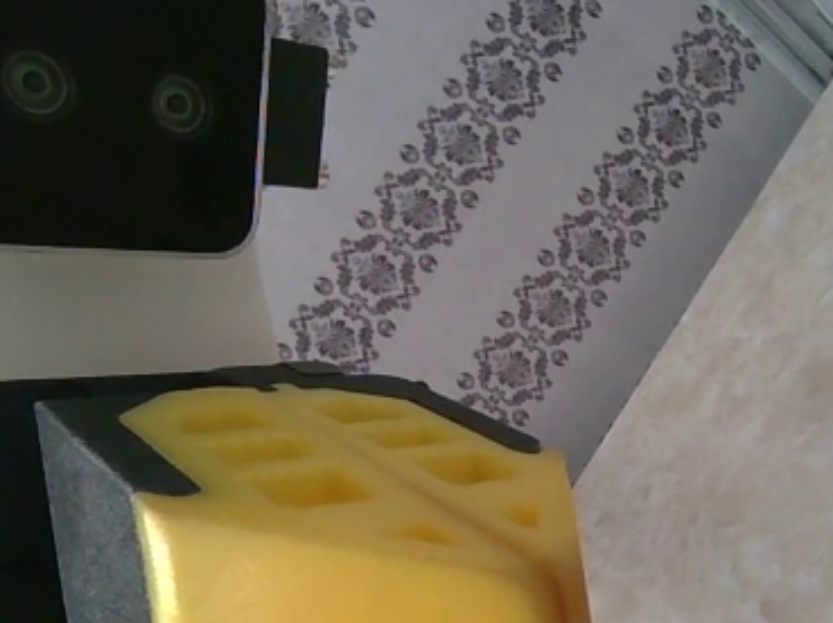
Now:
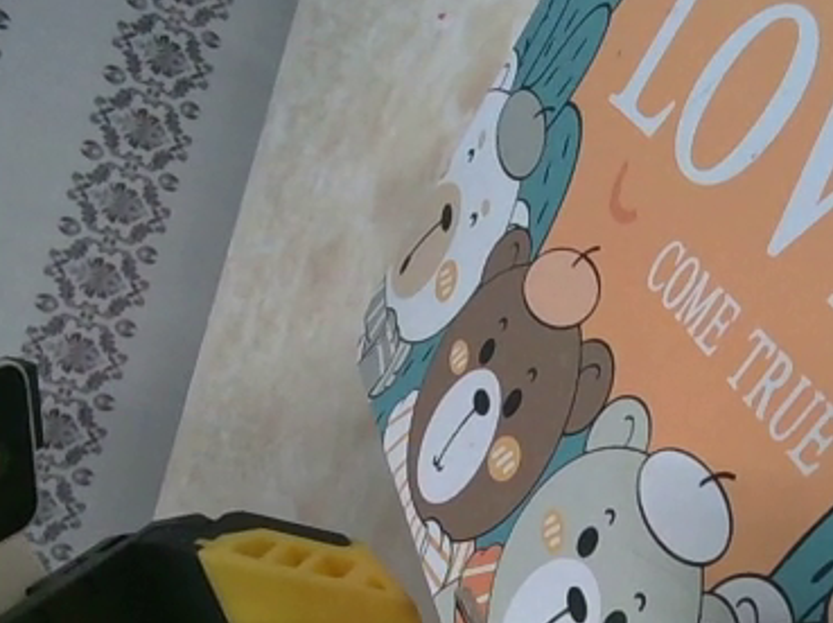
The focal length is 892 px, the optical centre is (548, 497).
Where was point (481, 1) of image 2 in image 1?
out of view
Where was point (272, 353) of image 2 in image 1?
[739, 439]
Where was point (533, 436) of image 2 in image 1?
out of view
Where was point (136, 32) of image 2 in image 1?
[655, 102]
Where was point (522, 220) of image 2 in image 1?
out of view
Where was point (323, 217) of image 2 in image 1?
out of view
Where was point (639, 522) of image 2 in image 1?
out of view
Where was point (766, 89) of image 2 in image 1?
out of view
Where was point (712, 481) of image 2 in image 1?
out of view
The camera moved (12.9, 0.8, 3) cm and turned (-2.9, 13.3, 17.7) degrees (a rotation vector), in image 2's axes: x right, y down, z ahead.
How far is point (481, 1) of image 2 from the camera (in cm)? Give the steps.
Match in image 1: out of view, so can't triangulate
Depth ≈ 38.3 cm
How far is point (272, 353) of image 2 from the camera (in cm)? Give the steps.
Match in image 1: (739, 439)
Lens distortion: small
With the camera's turn undone = (739, 439) rotated by (2.9, -13.3, -17.7) degrees = (500, 372)
Disparity in x = 500 - 272 = 228 px
Pixels from centre = 500 - 548 = -48 px
Depth = (focal length * move right - pixels from centre * move ahead) / disparity = (892 * 12.9 - (-48) * 3) / 228 = (11506.8 - (-144)) / 228 = 11650.8 / 228 = 51.1 cm
